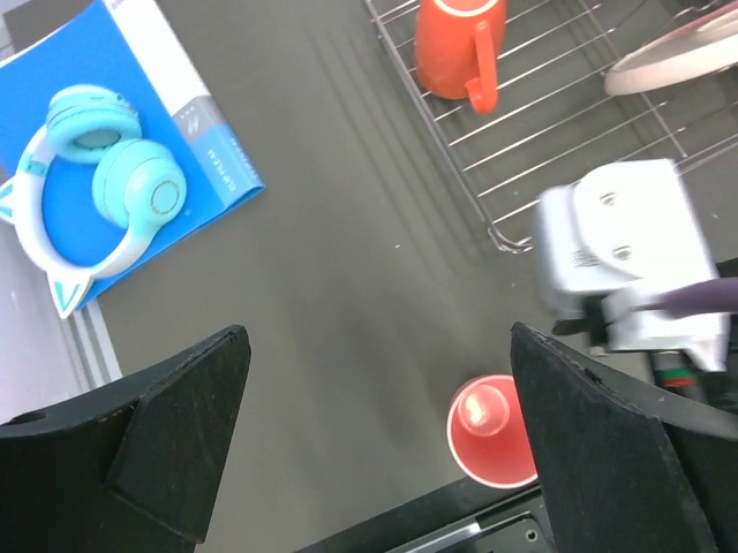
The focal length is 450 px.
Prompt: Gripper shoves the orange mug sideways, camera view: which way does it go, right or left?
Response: right

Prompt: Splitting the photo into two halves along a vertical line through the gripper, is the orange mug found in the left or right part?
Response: right

